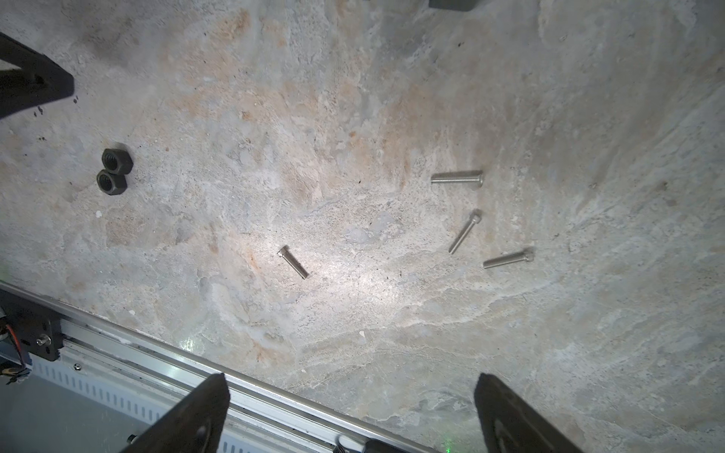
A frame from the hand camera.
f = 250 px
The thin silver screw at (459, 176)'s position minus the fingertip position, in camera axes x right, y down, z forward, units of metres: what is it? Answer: [0.084, -0.097, 0.097]
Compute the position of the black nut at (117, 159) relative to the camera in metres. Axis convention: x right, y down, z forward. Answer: [-0.218, -0.075, 0.238]
